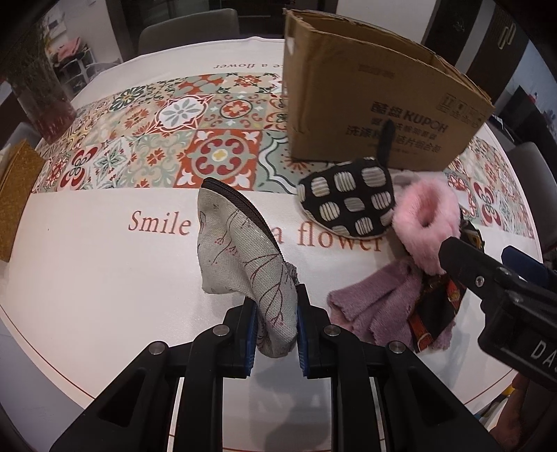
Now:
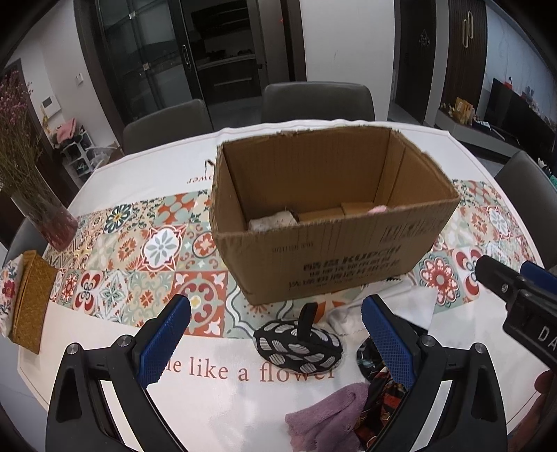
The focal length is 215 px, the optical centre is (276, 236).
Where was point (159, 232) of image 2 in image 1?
[180, 100]
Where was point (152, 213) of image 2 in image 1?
[171, 89]
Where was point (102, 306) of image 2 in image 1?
[94, 175]
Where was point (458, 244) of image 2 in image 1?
[474, 176]
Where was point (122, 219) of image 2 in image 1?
[133, 97]
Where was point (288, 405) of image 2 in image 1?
[331, 278]
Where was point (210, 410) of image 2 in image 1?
hidden
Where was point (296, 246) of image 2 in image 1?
[379, 71]
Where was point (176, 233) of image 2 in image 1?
[200, 100]
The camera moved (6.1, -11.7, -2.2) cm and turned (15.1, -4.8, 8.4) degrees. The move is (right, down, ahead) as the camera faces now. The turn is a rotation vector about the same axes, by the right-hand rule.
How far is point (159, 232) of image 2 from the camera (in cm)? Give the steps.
Same point in image 1: (180, 100)
Lens distortion: too large to triangulate
Estimated depth ≈ 37.1 cm
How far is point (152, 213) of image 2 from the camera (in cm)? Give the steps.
Same point in image 1: (171, 89)
Lens distortion: too large to triangulate
Estimated depth ≈ 41.2 cm
